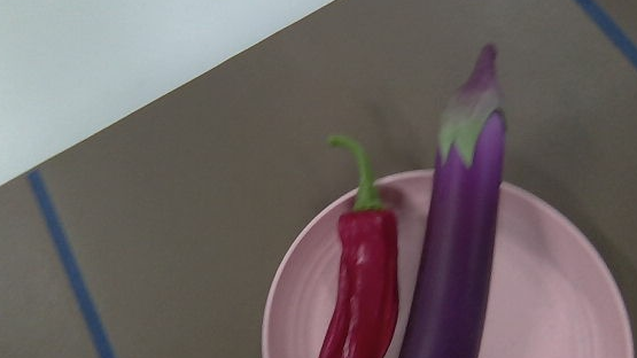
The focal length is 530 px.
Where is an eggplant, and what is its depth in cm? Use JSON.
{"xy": [440, 348], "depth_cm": 27.1}
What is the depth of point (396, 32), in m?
0.37
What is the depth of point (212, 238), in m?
0.34
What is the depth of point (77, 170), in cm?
37.2
